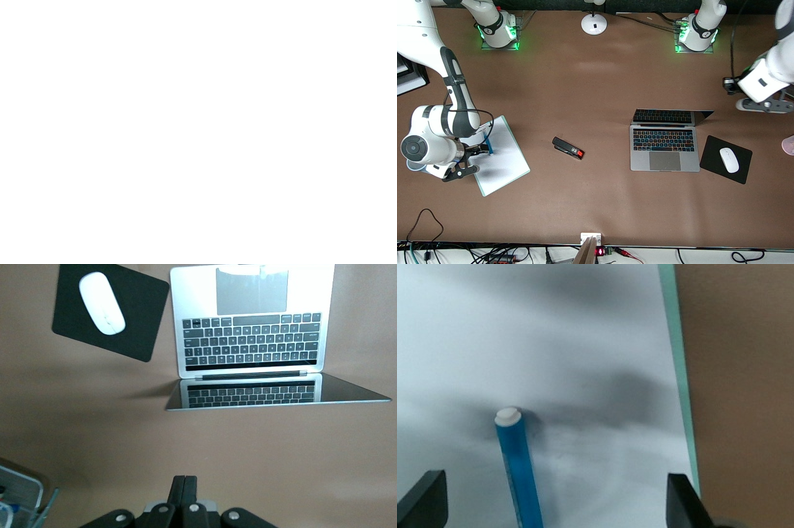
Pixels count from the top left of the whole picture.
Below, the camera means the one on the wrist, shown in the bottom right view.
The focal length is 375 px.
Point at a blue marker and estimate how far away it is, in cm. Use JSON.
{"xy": [521, 490], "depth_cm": 22.3}
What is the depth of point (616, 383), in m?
0.213
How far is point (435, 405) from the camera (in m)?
0.221
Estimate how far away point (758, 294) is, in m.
0.198
